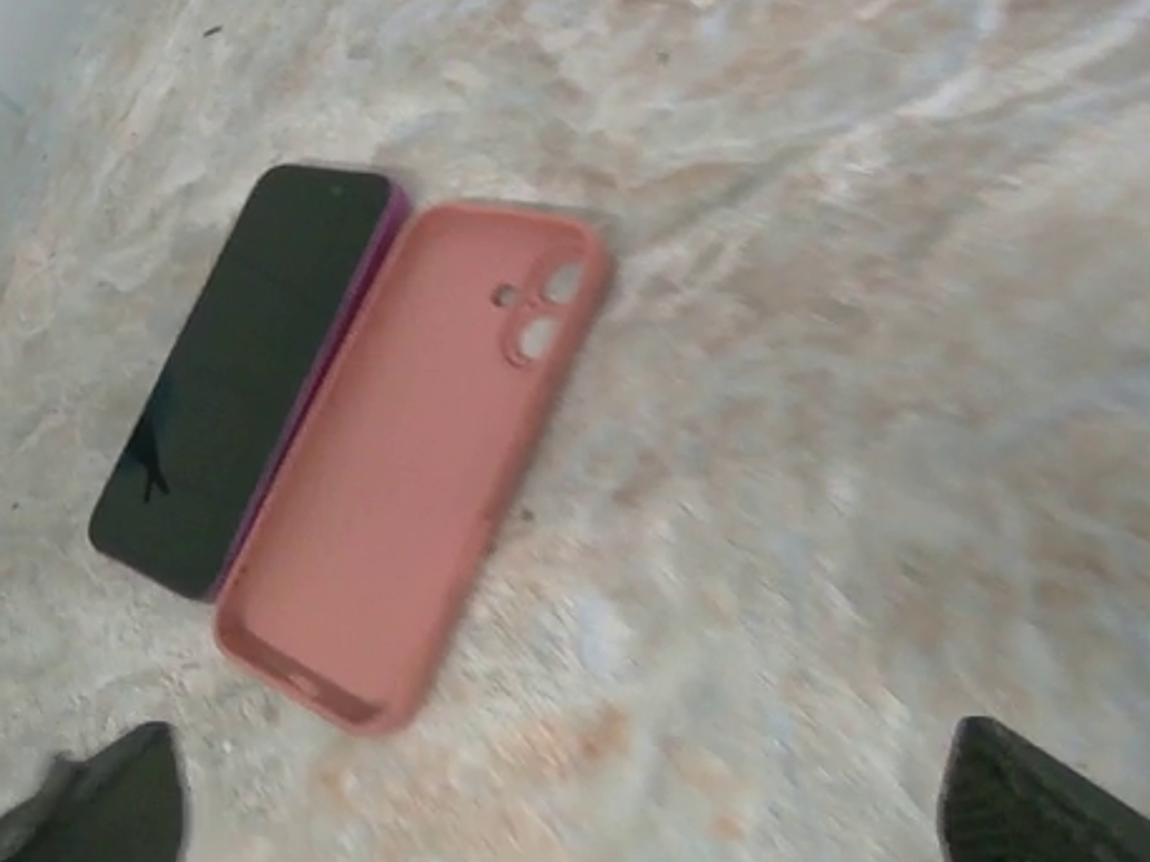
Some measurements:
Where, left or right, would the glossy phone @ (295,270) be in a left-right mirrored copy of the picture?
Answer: Right.
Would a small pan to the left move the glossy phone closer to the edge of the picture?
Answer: No.
